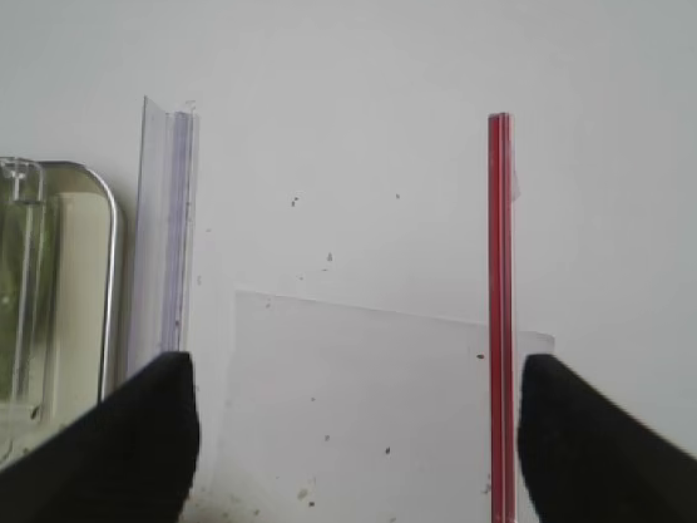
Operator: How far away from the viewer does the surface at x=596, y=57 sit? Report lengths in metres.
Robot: 0.297m.
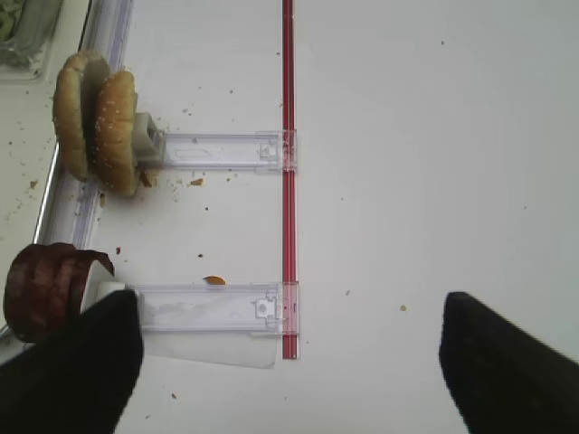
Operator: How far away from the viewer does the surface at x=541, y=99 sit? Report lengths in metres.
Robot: 0.419m.
